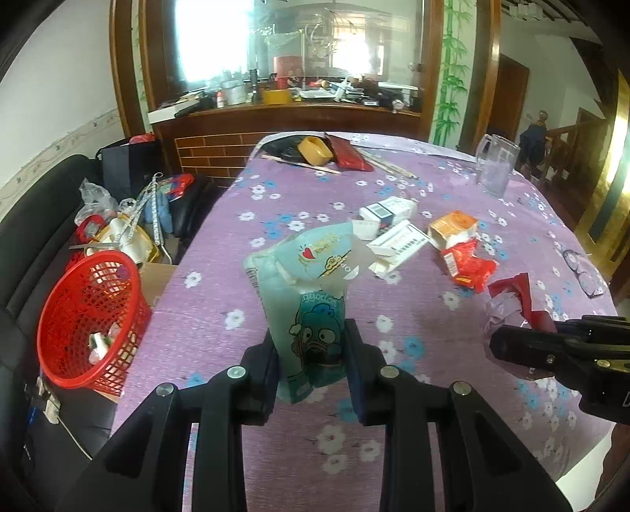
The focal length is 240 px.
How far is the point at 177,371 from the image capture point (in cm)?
19.6

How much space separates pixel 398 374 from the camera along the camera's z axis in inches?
2.97

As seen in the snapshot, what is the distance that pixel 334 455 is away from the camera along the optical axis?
0.152m

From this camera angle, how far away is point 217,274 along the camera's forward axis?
11.24 inches

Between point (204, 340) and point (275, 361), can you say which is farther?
point (204, 340)

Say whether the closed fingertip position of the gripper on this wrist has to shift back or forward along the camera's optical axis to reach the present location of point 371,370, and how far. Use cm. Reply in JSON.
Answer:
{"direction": "back", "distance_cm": 4.9}

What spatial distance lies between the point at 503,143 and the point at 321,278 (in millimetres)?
624

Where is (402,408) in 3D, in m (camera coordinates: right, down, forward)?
(0.027, 0.044, 0.060)

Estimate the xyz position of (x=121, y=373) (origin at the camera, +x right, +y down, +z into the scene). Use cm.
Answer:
(-21.9, 12.6, 18.9)

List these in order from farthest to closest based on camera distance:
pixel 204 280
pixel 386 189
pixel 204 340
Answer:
pixel 386 189 > pixel 204 280 > pixel 204 340

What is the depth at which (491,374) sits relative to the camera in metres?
0.190

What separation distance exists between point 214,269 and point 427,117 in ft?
3.022

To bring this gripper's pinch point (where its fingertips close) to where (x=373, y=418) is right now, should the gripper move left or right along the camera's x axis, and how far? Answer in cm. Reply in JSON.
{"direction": "right", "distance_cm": 2.0}

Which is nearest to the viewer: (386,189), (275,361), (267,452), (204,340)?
(275,361)

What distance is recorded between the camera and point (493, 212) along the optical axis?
0.418 m

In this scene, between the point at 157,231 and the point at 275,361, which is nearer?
the point at 275,361

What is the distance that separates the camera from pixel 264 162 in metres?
0.514

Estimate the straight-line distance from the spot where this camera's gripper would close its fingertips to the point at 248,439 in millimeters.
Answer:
128

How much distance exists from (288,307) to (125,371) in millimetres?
252

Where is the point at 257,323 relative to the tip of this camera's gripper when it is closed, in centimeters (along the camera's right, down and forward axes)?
(-5.8, 2.8, 11.2)

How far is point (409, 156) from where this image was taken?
0.597 meters

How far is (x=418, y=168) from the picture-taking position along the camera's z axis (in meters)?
0.537

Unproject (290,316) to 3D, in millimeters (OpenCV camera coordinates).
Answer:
(-9, 21, 96)

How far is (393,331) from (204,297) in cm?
21.4

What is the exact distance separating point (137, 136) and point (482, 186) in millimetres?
1438

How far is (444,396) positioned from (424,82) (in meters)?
1.016

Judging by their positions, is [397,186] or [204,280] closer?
[204,280]
